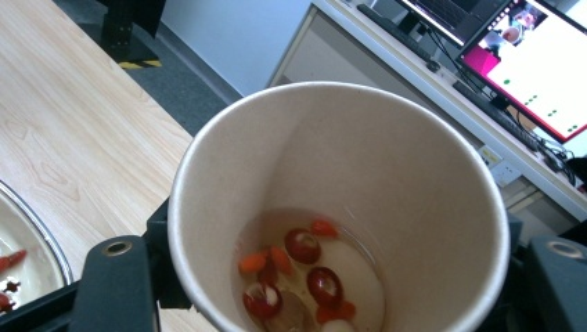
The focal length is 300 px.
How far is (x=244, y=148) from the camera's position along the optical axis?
0.093 meters

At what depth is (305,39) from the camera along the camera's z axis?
143.8 centimetres

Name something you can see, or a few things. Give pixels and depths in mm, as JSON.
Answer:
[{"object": "paper cup", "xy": [332, 201], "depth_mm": 130}]

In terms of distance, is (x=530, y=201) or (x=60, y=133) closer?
(x=60, y=133)

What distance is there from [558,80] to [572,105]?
12.6 centimetres

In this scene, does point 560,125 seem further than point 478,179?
Yes

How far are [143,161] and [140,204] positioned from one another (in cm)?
7.0

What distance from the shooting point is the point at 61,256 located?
0.166 m

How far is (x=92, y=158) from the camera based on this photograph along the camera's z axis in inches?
14.28

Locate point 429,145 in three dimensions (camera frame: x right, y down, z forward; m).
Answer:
(0.040, -0.006, 0.088)

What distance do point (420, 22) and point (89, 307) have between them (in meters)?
2.043

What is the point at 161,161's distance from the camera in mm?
412

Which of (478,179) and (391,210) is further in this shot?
(391,210)

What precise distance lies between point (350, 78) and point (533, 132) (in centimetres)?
93.2

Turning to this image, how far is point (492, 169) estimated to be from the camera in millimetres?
1192

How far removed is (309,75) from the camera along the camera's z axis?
1496mm

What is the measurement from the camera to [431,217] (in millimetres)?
91

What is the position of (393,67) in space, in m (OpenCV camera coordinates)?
(0.424, -0.414, 1.256)
